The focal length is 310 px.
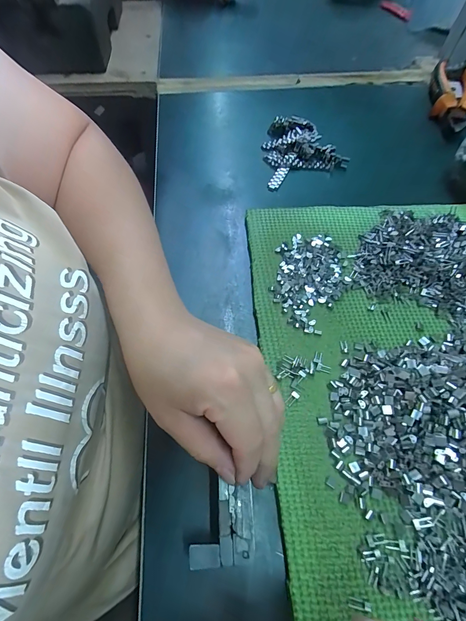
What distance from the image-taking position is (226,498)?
0.179 metres

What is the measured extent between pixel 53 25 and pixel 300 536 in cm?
72.2

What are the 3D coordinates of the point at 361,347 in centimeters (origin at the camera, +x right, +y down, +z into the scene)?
(10.4, 3.4, 26.5)

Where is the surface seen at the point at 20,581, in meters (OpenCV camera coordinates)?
(-0.102, 0.130, 0.125)

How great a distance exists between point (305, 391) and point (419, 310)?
0.135 meters

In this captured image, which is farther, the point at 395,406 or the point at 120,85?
the point at 120,85

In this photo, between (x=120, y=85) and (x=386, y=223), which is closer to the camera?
(x=386, y=223)

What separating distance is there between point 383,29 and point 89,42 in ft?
1.801

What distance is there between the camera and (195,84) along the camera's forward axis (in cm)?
50.2

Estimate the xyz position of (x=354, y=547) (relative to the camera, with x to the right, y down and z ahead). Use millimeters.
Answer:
(77, 153, 190)

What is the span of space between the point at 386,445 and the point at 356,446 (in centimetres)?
2.0

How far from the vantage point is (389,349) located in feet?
0.878

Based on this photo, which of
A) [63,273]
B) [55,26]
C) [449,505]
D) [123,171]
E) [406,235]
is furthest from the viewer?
[55,26]

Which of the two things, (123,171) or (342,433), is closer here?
(342,433)

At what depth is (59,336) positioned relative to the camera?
0.162 m

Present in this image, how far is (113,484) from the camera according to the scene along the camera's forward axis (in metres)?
0.213

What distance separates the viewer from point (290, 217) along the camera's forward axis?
343mm

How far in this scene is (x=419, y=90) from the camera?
52.1cm

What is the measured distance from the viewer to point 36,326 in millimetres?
154

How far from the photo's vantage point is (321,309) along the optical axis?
0.283 m

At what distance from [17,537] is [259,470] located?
0.129m

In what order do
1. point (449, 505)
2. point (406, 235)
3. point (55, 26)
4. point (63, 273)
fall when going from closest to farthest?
point (63, 273), point (449, 505), point (406, 235), point (55, 26)

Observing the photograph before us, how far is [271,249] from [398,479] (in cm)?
21.6
